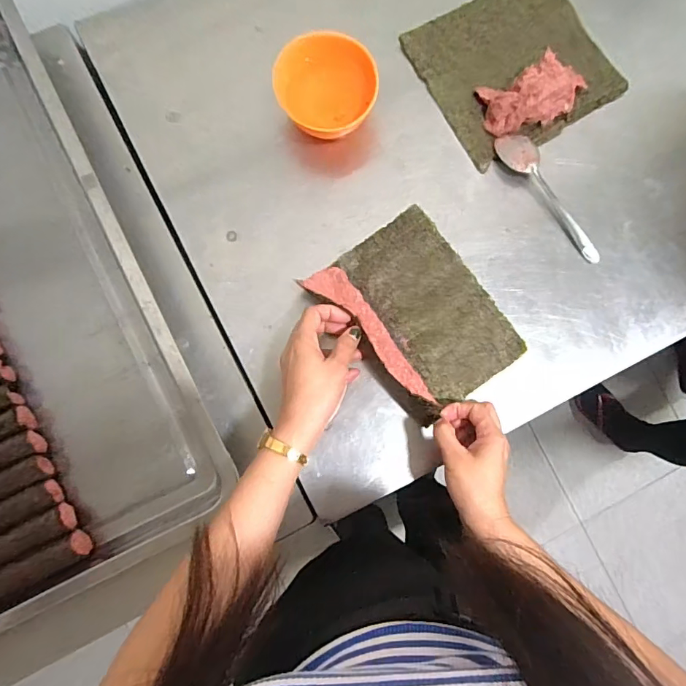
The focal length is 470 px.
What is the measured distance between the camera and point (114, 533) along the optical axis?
0.484m

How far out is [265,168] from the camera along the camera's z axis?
1.781ft

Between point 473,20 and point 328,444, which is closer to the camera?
point 328,444

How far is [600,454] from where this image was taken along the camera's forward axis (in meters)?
1.223

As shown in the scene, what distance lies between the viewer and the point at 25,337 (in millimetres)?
532

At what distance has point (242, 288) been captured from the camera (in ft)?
1.668

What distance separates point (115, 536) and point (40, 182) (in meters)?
0.368

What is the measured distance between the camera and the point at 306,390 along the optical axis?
0.406 metres

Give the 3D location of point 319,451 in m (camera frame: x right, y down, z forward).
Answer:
(-0.022, 0.112, 0.474)

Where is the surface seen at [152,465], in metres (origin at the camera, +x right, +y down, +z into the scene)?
(-0.196, 0.130, 0.496)

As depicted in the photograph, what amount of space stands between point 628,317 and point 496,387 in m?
0.173

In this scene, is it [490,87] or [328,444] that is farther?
[490,87]

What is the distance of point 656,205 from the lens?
0.510m

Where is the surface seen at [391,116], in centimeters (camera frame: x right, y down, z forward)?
(5.8, -25.4, 54.9)

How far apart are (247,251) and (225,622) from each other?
355 mm

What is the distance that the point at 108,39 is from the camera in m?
0.544

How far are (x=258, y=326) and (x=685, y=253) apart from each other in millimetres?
482

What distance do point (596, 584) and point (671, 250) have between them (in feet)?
3.499

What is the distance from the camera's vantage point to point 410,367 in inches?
18.90

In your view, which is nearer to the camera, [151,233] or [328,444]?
[328,444]

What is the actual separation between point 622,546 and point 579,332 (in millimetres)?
1040
